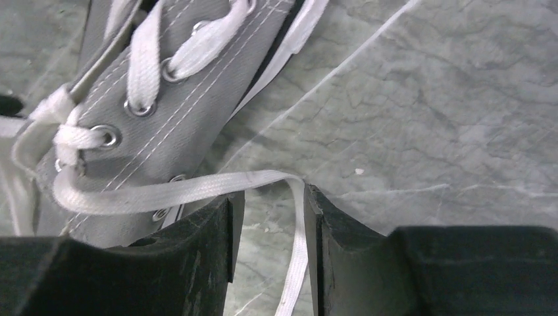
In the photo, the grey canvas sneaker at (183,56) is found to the left of the gripper.
